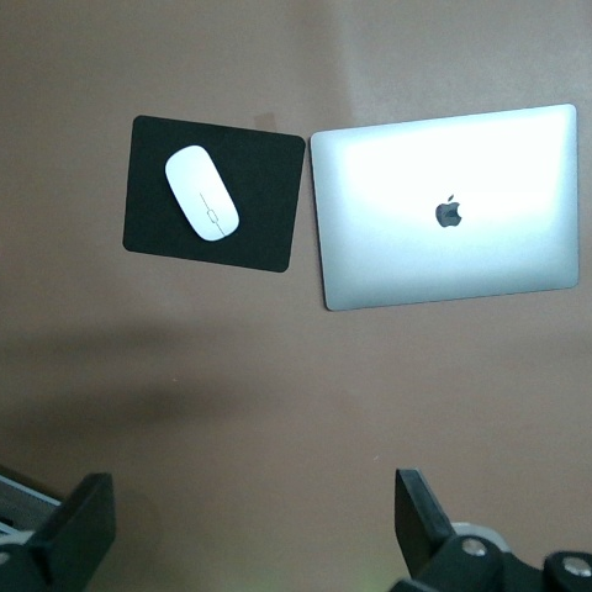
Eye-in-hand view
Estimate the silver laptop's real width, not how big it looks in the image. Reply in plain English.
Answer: To fit around the silver laptop, the fingers should spread 20.9 cm.
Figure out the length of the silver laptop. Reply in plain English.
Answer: At its longest, the silver laptop measures roughly 30.1 cm.
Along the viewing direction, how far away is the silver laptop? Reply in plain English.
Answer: Relative to the camera, the silver laptop sits at a depth of 55.9 cm.
